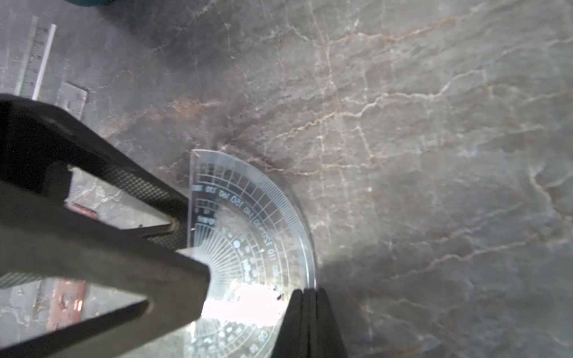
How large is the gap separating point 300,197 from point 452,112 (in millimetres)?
64

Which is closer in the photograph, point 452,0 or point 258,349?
point 452,0

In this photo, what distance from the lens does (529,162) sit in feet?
0.236

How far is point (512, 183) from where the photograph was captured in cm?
7.4

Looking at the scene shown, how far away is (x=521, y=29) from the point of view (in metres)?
0.072

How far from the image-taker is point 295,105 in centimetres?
10.7

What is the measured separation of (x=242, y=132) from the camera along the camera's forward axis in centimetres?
11.9

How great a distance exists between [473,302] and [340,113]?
0.077m

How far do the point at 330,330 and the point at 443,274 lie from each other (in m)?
0.043

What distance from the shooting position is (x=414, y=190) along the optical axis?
86mm

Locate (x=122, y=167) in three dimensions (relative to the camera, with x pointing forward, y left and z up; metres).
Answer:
(0.101, 0.064, 0.004)

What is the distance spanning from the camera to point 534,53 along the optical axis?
0.071m

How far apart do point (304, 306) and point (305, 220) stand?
0.030 metres

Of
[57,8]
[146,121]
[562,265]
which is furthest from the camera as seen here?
[57,8]

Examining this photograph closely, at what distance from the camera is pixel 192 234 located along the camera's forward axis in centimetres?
11.6

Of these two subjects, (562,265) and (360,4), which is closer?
(562,265)

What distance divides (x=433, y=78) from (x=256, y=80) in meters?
0.075

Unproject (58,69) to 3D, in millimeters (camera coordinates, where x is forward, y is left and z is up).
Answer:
(192, 169, 76)

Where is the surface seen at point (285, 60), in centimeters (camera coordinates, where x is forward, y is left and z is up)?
(11.0, 0.0, 5.1)

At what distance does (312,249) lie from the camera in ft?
0.335

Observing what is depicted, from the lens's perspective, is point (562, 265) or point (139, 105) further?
point (139, 105)

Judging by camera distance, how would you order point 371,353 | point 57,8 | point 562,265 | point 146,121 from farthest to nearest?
point 57,8 > point 146,121 > point 371,353 > point 562,265

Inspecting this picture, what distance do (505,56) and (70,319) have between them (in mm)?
264
